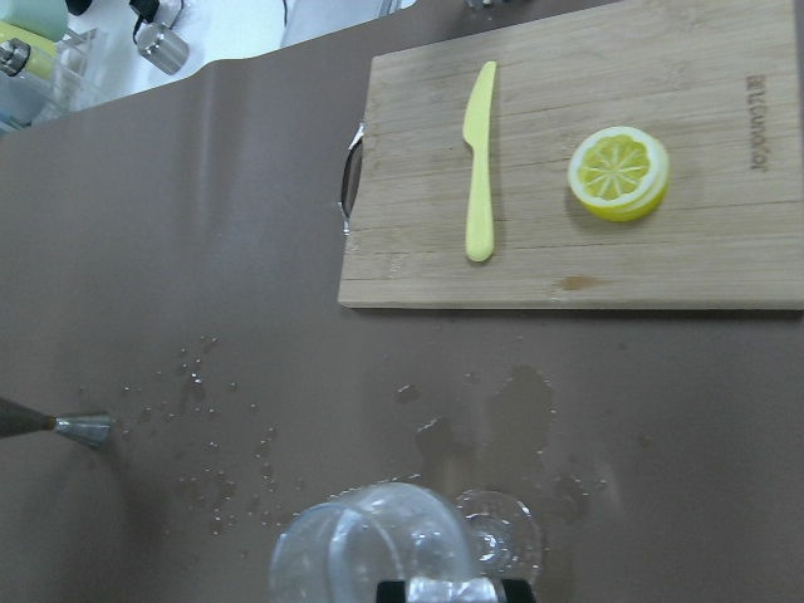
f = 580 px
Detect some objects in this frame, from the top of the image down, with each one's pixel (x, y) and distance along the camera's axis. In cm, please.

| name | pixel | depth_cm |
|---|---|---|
| wooden cutting board | [716, 81] | 39.0 |
| clear plastic container | [40, 83] | 85.8 |
| lemon slice | [619, 172] | 38.3 |
| yellow plastic knife | [479, 240] | 43.0 |

